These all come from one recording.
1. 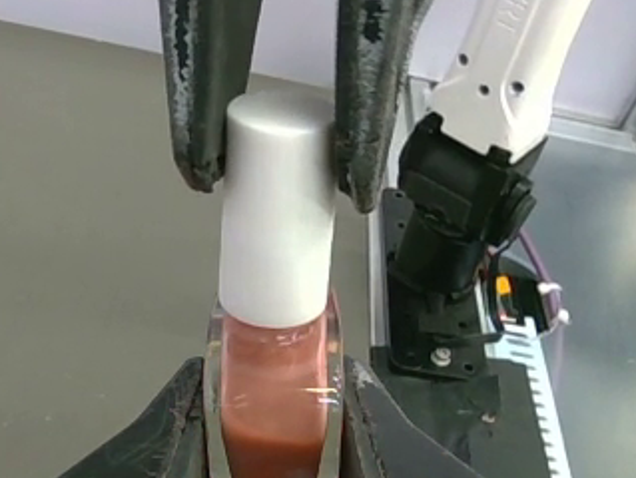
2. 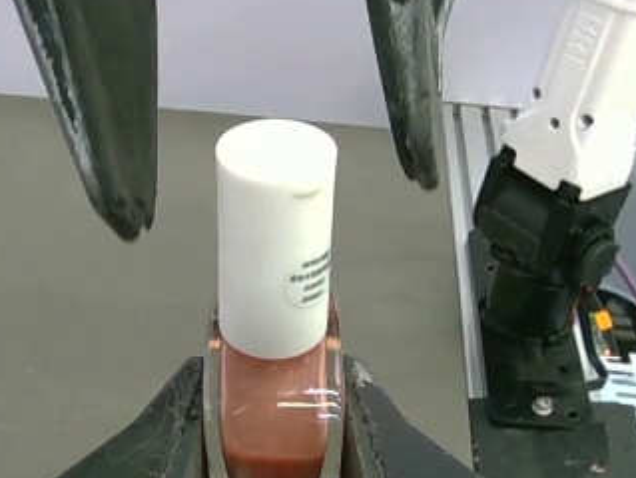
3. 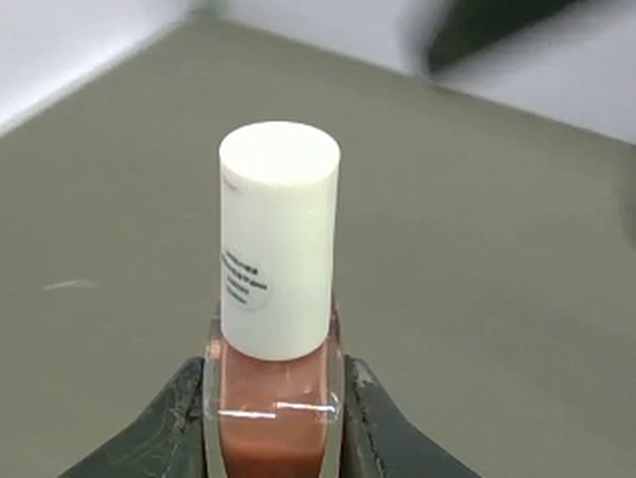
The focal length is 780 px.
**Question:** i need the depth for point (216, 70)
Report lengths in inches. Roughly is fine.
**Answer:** 33 in

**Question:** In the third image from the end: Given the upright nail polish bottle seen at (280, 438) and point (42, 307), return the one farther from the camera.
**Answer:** point (42, 307)

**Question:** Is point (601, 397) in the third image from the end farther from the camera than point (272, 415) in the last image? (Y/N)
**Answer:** Y

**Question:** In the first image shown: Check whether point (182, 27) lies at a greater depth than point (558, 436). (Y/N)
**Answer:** N

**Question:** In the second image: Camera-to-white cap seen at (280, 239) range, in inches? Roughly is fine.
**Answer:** 4 in

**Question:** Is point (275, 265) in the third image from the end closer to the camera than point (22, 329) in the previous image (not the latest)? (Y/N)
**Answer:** Y

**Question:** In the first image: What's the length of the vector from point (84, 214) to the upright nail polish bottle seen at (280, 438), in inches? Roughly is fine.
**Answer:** 20 in

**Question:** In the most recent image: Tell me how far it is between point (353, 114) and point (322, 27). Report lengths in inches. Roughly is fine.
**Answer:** 7 in

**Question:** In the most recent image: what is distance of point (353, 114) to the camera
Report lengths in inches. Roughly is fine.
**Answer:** 31 in

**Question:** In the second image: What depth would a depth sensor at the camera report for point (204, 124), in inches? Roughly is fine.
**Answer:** 31 in

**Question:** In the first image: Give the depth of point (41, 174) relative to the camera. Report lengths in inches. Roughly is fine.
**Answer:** 24 in

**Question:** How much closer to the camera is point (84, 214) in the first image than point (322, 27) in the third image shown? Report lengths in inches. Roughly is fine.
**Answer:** 13 in

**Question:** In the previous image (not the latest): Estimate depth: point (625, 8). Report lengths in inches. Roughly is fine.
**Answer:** 16 in

